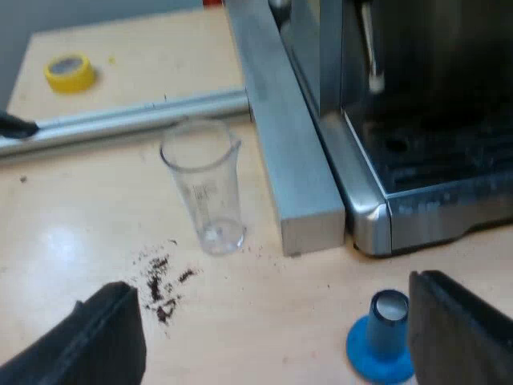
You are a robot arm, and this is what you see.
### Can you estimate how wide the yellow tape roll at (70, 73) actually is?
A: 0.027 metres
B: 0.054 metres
B

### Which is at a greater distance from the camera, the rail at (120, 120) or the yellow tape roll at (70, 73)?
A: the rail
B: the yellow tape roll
B

